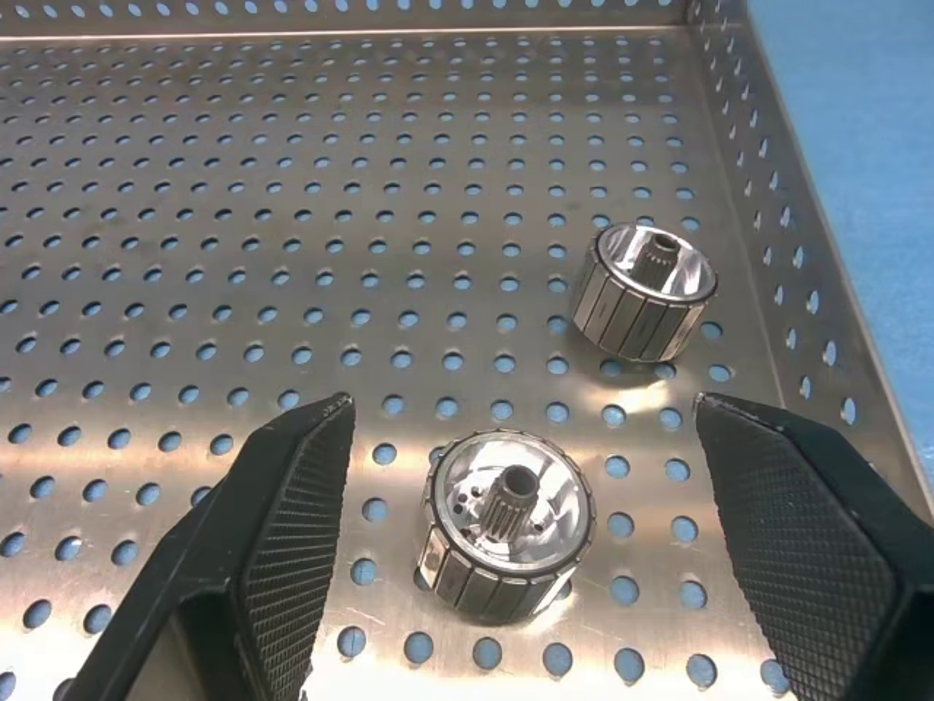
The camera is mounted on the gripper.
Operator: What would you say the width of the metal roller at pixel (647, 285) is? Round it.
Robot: 0.04 m
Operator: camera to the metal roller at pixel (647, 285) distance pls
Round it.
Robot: 0.17 m
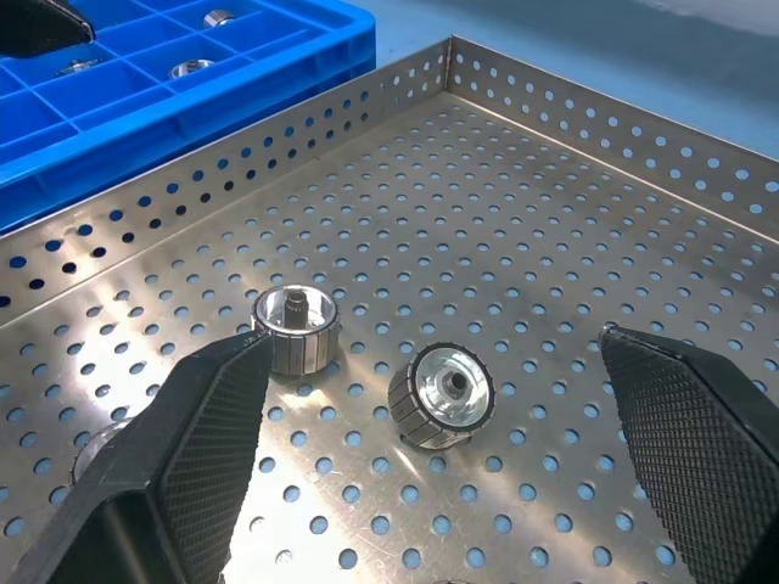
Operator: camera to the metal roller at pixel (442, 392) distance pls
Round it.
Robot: 0.19 m
